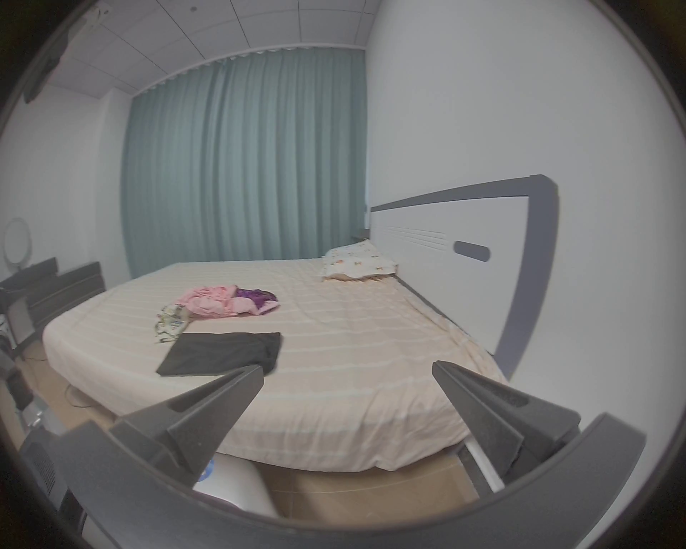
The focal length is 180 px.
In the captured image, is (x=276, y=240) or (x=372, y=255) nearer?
(x=372, y=255)

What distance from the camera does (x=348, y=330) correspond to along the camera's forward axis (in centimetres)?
57.5

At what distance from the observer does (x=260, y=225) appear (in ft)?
5.957

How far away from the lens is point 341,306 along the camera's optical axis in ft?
2.422

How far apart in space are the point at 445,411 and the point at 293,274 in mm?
1049

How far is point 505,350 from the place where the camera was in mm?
323

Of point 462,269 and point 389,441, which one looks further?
point 462,269

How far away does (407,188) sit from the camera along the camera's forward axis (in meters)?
0.886

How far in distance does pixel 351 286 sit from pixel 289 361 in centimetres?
57.6

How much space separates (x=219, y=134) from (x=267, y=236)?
1.279 metres

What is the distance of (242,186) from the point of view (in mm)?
1677

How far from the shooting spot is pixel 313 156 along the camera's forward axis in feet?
5.485

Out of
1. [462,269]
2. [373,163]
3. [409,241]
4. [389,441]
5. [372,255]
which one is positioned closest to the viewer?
[389,441]

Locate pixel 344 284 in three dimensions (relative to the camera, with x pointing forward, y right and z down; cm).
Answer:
(97.7, 1.1, 4.7)

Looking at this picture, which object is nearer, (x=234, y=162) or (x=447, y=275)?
(x=447, y=275)

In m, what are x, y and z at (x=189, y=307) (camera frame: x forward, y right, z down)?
(0.554, -0.562, 0.117)

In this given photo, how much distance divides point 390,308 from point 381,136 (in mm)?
1330

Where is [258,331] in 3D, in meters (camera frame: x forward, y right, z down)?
(0.554, -0.273, 0.181)

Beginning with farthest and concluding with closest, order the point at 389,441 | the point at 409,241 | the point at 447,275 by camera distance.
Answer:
the point at 409,241 > the point at 447,275 > the point at 389,441

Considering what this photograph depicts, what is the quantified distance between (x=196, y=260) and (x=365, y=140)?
2.304 m

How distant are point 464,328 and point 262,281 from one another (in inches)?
39.46

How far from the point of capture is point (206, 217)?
171.2cm

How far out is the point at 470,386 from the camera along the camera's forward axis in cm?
6.1
